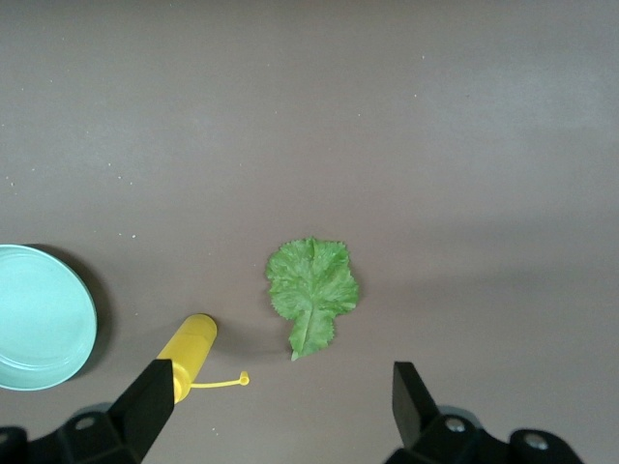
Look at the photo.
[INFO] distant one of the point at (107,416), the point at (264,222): point at (264,222)
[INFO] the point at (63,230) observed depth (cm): 48.5
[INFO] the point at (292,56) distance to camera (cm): 45.3
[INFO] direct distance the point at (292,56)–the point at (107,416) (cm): 43.7
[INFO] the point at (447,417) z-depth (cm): 11.1
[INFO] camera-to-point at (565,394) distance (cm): 53.3
